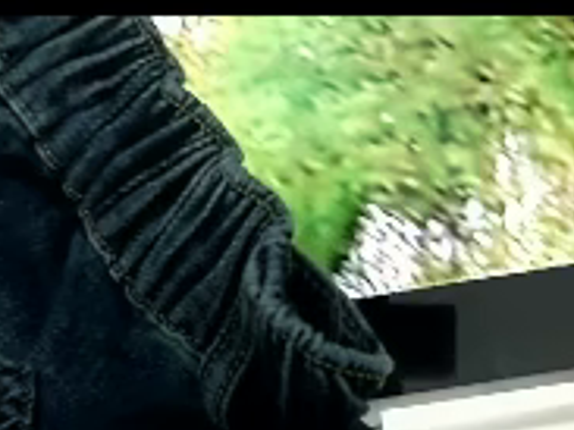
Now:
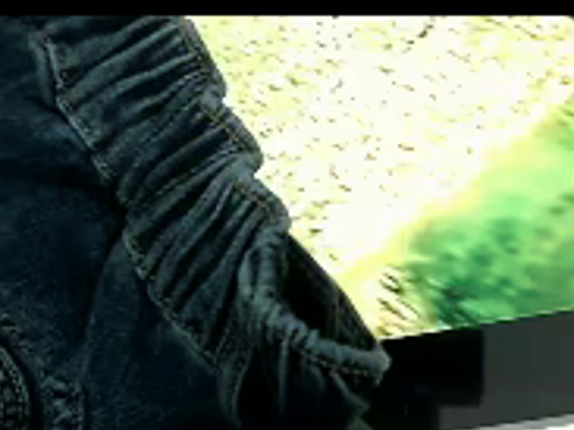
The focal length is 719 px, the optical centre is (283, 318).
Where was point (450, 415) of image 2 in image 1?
[411, 381]
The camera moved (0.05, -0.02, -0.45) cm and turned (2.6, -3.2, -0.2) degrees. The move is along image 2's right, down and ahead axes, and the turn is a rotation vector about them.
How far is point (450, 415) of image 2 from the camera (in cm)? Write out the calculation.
In image 1: (411, 381)
Lens distortion: small
Without the rotation = (411, 381) rotated by (-2.6, 3.2, 0.2) degrees = (453, 415)
Parallax in x = 453 - 450 = 3 px, too small to triangulate
Estimated depth ~ 27.0 cm
